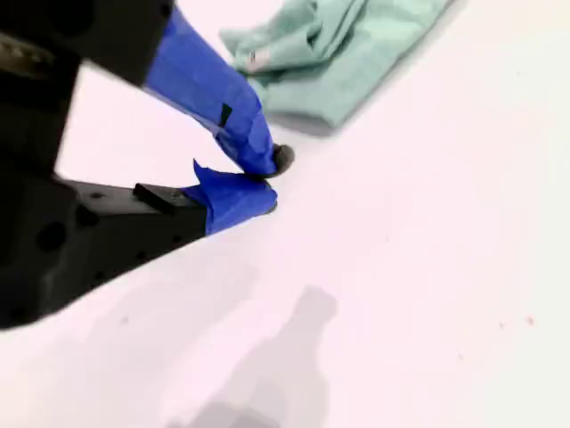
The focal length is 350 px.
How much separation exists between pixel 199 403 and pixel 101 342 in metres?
0.068

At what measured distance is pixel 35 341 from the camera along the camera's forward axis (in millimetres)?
199

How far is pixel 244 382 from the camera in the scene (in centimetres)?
15.8

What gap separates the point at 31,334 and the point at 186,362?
10.5cm

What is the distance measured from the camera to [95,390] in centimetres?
17.4

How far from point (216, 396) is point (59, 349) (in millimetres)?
100

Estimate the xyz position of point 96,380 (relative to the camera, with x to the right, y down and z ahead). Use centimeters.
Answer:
(-9.7, 8.2, 17.7)

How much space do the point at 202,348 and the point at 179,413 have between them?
0.029 metres

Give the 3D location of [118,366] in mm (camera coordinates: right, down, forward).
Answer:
(-86, 75, 177)

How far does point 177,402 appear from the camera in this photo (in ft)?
0.528

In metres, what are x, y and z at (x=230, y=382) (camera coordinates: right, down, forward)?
(-0.026, 0.075, 0.160)

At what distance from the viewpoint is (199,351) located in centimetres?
17.0

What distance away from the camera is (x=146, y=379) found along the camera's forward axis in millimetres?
170

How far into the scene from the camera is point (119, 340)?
0.606 feet

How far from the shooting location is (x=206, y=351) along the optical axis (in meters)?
0.170

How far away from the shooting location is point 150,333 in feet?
0.596
